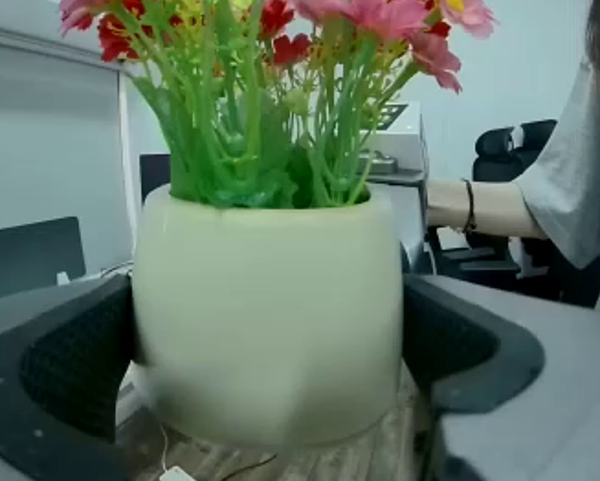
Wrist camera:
Give a pixel on a pale pot, and its distance along the optical axis in mm.
<270, 313>, 73 mm
If I'm looking through this camera, how far away is the spot at pixel <111, 248>?
About 1149 mm.
